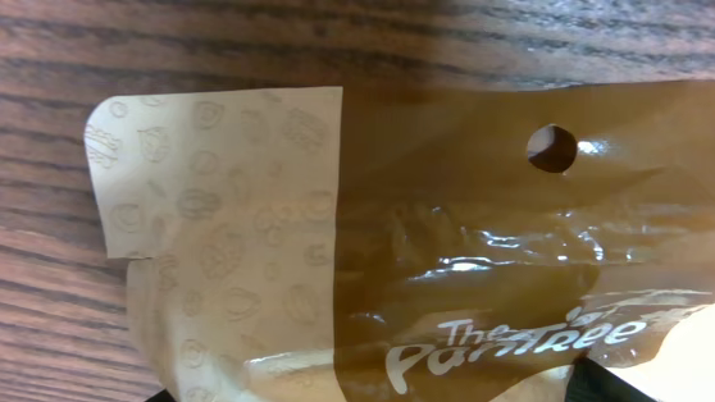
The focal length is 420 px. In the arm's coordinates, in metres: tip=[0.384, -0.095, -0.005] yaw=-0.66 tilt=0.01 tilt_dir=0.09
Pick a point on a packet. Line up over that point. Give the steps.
Packet: at (383, 274)
Spot straight below the gripper: (401, 378)
Gap right in the image ≈ -0.004 m
Gap up in the image ≈ 0.033 m
Image right, in the arm's axes = (cos(yaw), sin(yaw)) = (cos(-0.66), sin(-0.66)) = (0.790, -0.613)
Image up, in the arm's axes = (-sin(yaw), cos(yaw)) = (0.613, 0.790)
Move = gap right · image right + gap up · image up = -0.004 · (0.790, -0.613) + 0.033 · (0.613, 0.790) = (0.017, 0.029) m
New position = tip + move = (0.384, -0.095) + (0.017, 0.029) = (0.401, -0.066) m
Distance to move = √(0.017² + 0.029²) = 0.034 m
Lined up to begin with (within 0.02 m)? 0.034 ≥ 0.02, so no
